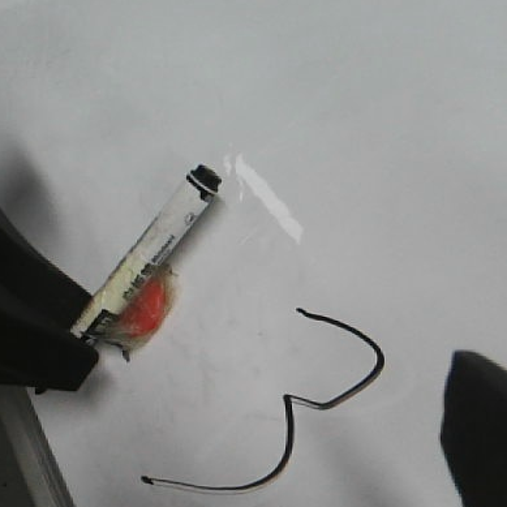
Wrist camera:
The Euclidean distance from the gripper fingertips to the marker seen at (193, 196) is 17 centimetres.
